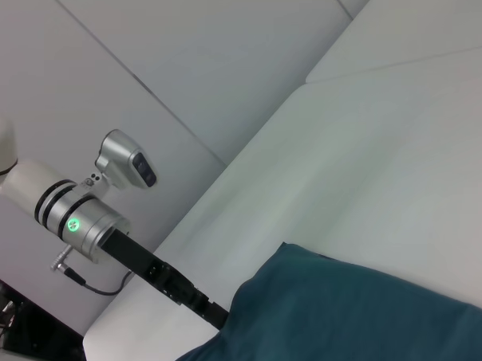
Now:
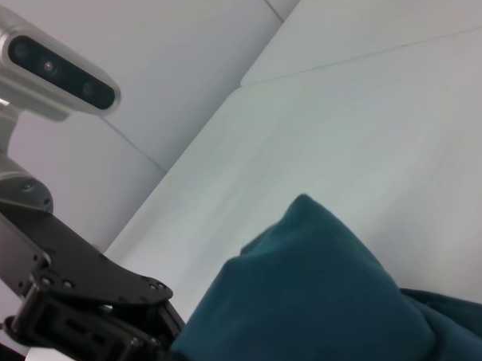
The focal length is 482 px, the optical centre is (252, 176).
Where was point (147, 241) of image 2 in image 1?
[206, 232]
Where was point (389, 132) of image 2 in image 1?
[472, 134]
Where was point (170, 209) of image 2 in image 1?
[230, 203]
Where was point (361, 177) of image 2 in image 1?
[439, 179]
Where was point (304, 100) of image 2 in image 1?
[375, 98]
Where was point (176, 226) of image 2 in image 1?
[236, 220]
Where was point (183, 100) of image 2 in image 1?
[247, 96]
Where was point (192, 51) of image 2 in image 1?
[259, 47]
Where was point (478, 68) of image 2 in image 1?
out of view
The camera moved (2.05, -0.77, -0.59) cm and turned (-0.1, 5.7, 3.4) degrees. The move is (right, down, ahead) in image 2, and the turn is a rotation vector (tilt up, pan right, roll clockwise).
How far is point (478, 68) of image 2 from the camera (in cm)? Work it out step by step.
Match in image 1: out of view, so can't triangulate
Depth by eye: about 45.0 cm
